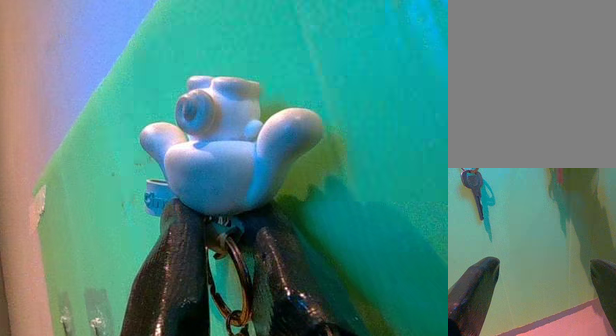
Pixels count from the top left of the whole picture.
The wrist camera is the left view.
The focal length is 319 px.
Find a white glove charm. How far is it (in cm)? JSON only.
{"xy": [220, 161], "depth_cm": 8.3}
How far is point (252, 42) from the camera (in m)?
0.103
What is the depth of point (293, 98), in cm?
9.3
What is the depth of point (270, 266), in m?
0.069
